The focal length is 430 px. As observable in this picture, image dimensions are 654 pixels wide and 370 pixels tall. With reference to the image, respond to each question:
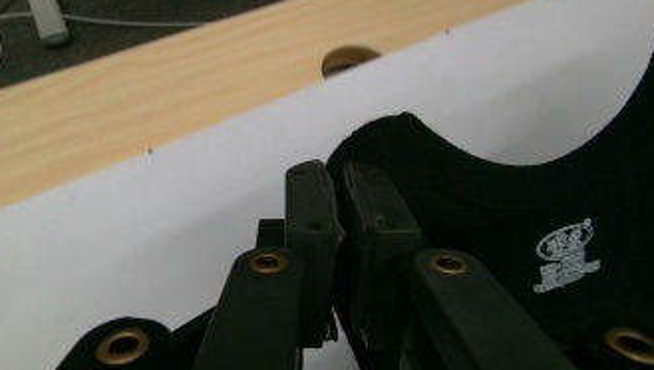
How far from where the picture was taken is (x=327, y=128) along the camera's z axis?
0.794 feet

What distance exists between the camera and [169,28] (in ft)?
3.848

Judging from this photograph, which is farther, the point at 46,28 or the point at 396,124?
the point at 46,28

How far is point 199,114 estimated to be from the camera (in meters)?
0.265

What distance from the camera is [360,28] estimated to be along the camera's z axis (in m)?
0.322

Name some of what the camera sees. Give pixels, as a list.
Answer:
- white logo (565, 257)

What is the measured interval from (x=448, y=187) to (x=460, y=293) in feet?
0.155

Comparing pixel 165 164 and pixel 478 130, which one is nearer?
pixel 165 164

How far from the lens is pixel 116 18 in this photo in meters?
1.165

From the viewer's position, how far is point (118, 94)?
0.266 metres

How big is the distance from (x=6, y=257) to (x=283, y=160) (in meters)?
0.137

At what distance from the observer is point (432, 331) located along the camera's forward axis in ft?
0.219

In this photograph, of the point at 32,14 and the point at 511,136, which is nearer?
the point at 511,136

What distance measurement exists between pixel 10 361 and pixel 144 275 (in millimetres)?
60

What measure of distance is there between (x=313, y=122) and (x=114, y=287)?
132 mm

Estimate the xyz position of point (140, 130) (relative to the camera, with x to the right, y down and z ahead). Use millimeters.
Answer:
(-112, -33, 254)

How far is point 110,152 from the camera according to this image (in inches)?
9.60

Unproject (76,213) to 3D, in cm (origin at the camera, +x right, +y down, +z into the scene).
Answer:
(-12.0, 1.4, 20.0)
